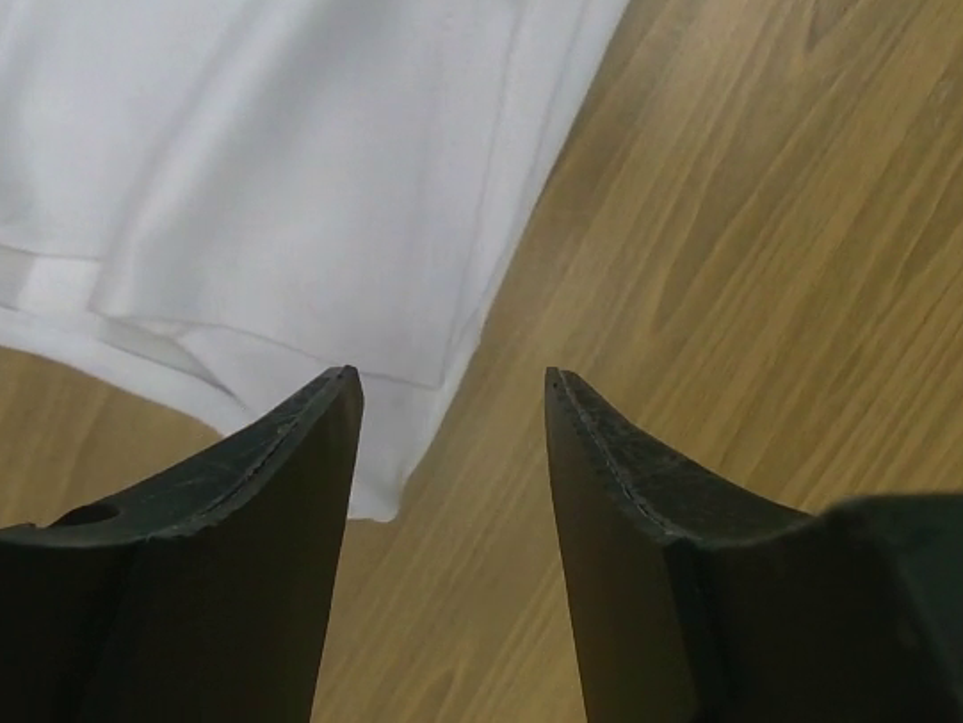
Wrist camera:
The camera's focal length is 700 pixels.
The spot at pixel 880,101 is 0.000 m above the work surface.
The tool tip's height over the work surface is 0.070 m.
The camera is 0.210 m above the work surface.
